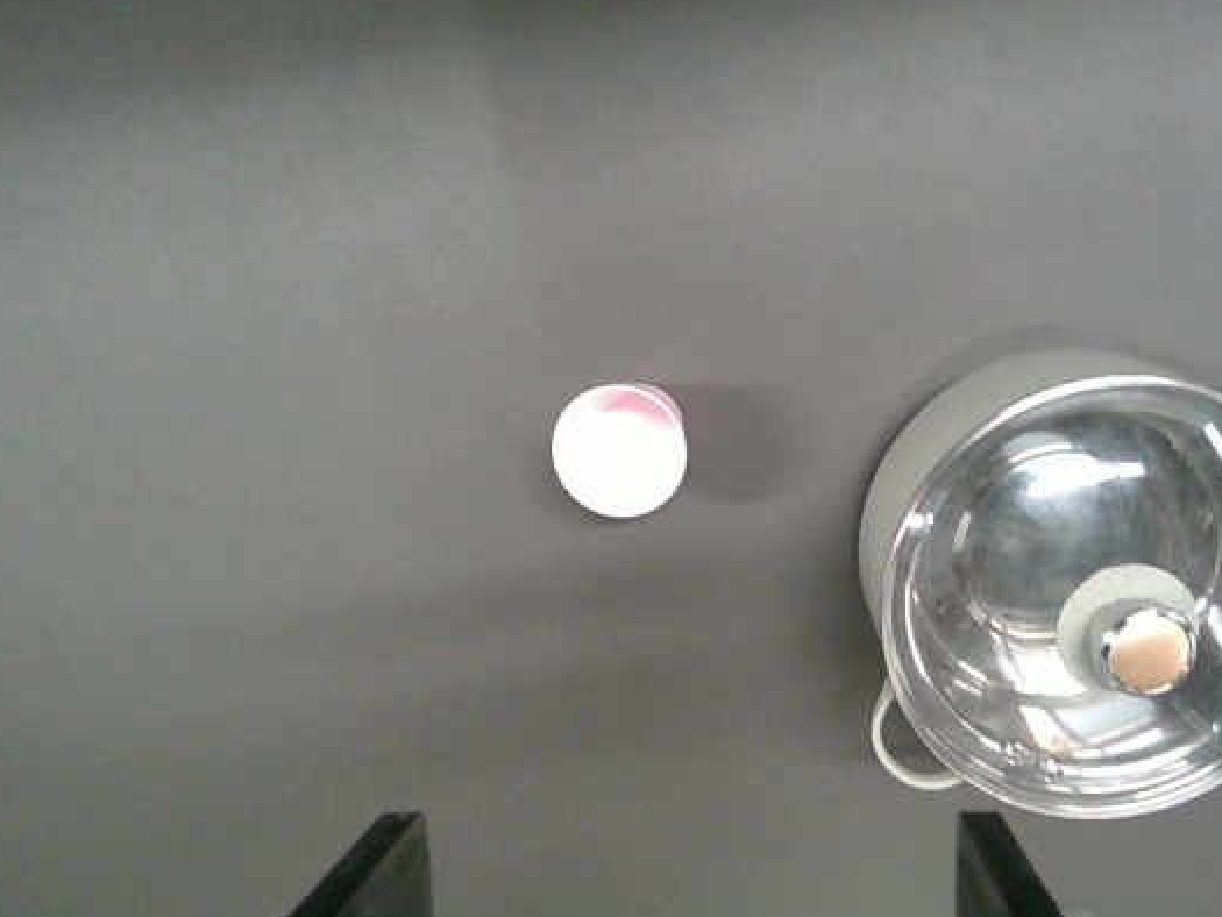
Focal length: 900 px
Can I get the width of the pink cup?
7.9 cm, roughly.
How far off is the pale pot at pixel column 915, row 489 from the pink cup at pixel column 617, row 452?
Around 17.0 cm.
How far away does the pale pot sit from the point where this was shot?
It's 46.9 cm away.
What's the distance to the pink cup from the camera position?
51.8 cm or so.
